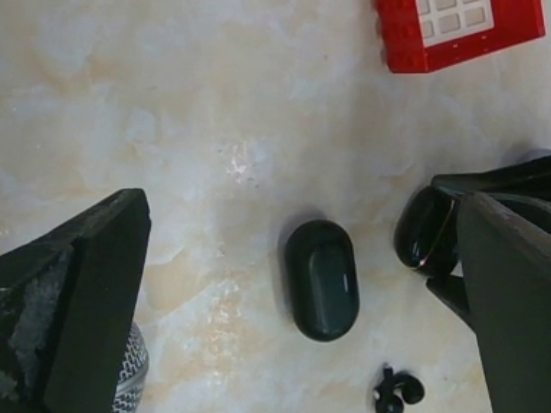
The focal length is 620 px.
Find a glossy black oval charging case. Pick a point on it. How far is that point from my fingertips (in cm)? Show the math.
Where the fingertips would meet: at (297, 209), depth: about 14.9 cm
Glossy black oval charging case: at (320, 256), depth: about 32.6 cm
Ahead = object depth - fingertip depth = 32.6 - 14.9 = 17.7 cm
Right of the fingertips: about 1.2 cm
Down from the fingertips: about 4.8 cm
Straight-line distance = sqrt(ahead^2 + right^2 + down^2) = sqrt(17.7^2 + 1.2^2 + 4.8^2) = 18.4 cm
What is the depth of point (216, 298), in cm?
32.5
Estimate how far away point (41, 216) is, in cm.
28.1
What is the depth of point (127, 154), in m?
0.297
